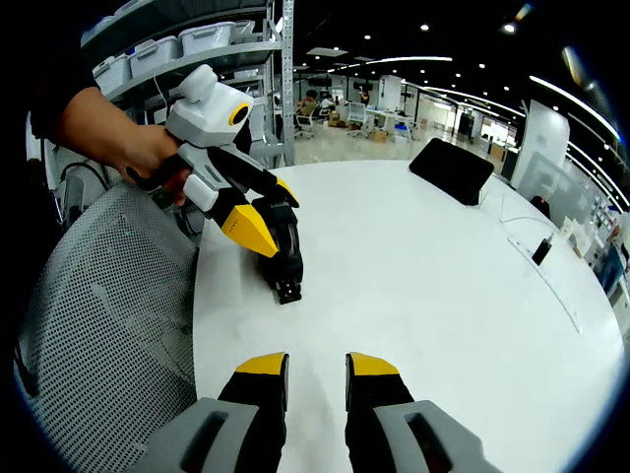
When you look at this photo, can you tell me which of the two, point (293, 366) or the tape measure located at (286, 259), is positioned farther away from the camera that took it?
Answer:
The tape measure located at (286, 259) is deeper.
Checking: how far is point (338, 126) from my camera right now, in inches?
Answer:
The camera is 161.3 in from point (338, 126).
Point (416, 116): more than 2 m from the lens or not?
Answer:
yes
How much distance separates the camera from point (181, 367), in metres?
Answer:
0.160 m.
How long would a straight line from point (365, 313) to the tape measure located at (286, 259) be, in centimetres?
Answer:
My estimate is 10.0 cm.
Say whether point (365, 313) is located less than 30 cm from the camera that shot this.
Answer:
yes
